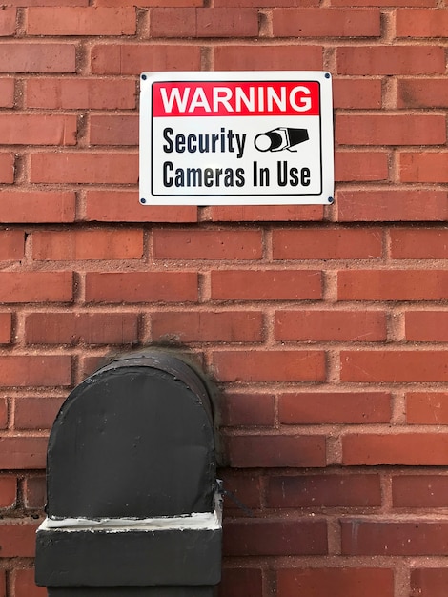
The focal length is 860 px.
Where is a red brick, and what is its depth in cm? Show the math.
Position in the image: (336, 582)
Opposite edges: (277, 582), (393, 582)
Apparent span = 393 - 277 = 116 px
Real span ~ 20.0 cm
Distance = focal length * real span / apparent span = 860 * 20.0 / 116 = 148.3 cm
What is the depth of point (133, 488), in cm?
125.4
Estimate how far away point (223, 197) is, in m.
1.526
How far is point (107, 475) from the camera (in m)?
1.253
